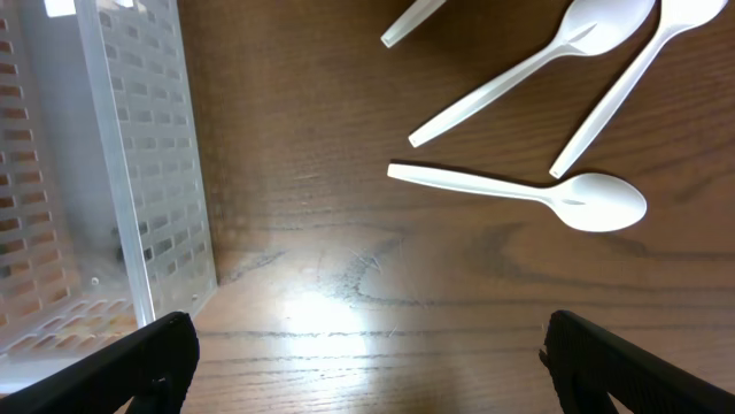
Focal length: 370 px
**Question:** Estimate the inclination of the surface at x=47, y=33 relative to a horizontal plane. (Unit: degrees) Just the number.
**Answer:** 2

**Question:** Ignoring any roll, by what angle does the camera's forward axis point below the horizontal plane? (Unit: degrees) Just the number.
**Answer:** 79

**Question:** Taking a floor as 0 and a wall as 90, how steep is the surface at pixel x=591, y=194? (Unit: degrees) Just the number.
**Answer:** 3

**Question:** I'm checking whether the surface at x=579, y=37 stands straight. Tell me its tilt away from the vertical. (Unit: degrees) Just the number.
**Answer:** 87

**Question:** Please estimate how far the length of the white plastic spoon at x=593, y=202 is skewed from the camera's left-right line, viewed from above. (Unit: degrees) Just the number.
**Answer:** 2

